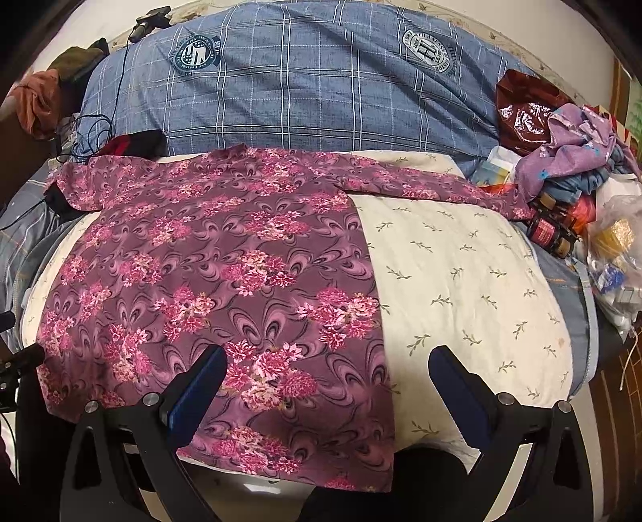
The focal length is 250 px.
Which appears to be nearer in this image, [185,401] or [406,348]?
[185,401]

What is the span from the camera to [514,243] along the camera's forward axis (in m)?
0.282

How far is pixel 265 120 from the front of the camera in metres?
0.447

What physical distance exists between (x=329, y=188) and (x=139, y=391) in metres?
0.338

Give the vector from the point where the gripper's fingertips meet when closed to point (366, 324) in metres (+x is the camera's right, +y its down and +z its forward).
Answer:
(0.034, 0.006, 0.074)

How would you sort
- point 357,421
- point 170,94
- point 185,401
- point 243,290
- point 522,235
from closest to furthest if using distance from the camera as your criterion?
1. point 185,401
2. point 357,421
3. point 243,290
4. point 522,235
5. point 170,94

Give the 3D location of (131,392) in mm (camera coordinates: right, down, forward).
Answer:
(-180, 109, 157)

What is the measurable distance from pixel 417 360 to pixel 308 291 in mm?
113

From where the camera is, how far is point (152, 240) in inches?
10.25

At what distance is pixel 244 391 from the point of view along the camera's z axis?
173 millimetres

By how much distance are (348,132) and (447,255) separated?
0.355 metres

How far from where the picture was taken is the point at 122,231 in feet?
0.863

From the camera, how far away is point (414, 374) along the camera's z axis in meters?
0.180

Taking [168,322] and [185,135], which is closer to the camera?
[168,322]

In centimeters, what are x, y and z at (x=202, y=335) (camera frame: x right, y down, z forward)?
(-10.6, 5.3, 19.1)

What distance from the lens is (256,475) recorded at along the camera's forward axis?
0.505 feet

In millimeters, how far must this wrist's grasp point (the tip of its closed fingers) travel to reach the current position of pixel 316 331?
71

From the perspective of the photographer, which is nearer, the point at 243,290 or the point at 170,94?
the point at 243,290

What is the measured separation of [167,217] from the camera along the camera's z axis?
0.950 feet

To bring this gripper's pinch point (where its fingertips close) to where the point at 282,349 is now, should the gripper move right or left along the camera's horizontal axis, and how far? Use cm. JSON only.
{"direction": "left", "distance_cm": 3.5}

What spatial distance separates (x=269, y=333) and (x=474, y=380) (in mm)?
161

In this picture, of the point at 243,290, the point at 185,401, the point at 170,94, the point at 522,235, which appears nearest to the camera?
the point at 185,401

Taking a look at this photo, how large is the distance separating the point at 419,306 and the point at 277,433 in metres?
0.167

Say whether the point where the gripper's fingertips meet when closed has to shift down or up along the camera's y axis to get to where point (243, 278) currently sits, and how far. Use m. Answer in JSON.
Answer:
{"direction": "up", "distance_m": 0.033}

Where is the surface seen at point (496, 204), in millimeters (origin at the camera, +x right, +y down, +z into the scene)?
(308, -124, 353)

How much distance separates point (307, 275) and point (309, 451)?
0.156 metres

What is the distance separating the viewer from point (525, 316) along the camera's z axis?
0.210 metres
